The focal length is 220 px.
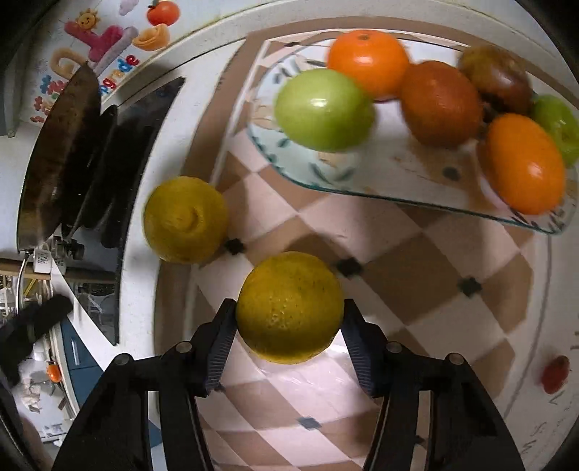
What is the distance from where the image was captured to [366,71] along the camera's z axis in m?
0.099

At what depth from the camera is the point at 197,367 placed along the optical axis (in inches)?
2.63

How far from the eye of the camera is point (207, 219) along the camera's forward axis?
0.131 metres

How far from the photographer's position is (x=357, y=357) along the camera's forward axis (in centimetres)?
8.5

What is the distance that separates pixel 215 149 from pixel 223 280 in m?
0.119

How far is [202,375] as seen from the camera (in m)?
0.064

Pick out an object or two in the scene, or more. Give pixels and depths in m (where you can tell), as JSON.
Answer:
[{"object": "small red fruit", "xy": [556, 373]}, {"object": "patterned glass plate", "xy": [398, 181]}, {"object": "green apple", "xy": [324, 109], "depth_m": 0.097}, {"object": "checkered mat", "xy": [416, 275], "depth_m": 0.119}, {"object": "yellow citrus fruit", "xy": [290, 308], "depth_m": 0.094}]

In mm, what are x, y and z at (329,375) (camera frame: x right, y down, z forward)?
(27, 86, 129)

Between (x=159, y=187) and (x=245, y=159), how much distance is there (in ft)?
0.248

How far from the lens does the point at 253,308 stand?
0.322 ft

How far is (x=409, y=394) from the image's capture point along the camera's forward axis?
0.049m

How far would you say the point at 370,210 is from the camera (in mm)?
134

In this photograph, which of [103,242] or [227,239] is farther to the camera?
[103,242]

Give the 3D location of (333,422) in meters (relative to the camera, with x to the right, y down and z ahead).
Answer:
(0.033, 0.127, 0.121)

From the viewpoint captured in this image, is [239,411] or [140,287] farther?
[140,287]

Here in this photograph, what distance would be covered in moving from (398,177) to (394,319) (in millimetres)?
87

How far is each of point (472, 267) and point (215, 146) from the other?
22.9 centimetres

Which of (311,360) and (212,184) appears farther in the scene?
(212,184)
